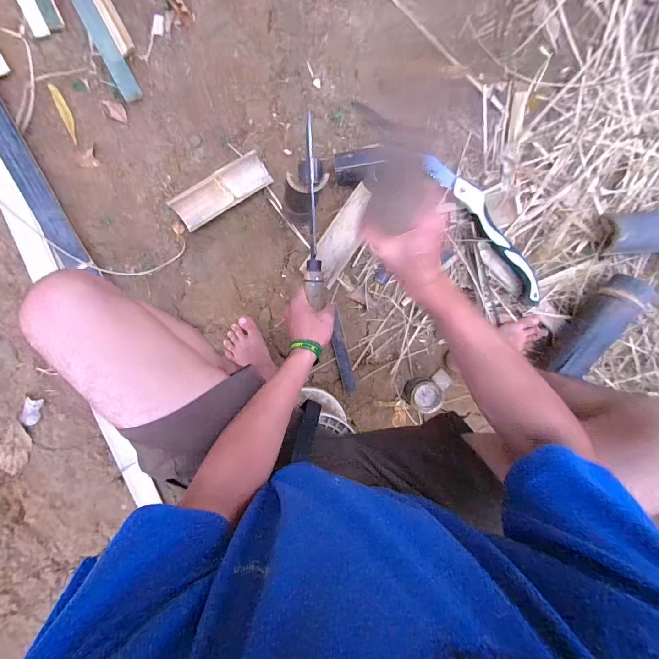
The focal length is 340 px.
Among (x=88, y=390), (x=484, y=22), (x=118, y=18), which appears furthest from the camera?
(x=484, y=22)

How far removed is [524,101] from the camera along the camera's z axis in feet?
2.45

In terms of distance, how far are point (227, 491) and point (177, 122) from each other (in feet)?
2.42

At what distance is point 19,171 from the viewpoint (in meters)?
0.67

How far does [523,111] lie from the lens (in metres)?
0.75

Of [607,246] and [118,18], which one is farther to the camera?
[607,246]

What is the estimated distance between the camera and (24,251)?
697 mm

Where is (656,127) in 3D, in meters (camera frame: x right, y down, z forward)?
(0.740, -0.458, 0.770)

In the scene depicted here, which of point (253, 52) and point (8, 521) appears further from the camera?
point (8, 521)

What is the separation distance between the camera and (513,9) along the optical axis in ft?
2.45

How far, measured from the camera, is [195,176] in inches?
29.50

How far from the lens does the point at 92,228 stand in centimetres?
73.3

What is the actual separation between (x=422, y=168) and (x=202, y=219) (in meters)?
0.51

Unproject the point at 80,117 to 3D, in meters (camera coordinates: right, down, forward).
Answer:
(-0.520, -0.444, 0.711)

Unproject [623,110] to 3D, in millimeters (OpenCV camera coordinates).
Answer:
(656, -489, 760)

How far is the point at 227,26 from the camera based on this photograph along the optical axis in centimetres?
68.7

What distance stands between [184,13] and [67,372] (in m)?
0.74

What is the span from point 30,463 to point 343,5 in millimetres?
1214

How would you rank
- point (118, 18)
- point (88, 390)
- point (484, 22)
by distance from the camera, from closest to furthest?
point (88, 390), point (118, 18), point (484, 22)

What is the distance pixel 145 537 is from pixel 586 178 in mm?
1007

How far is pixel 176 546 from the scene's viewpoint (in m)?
0.30

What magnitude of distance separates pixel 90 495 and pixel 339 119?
103.8cm
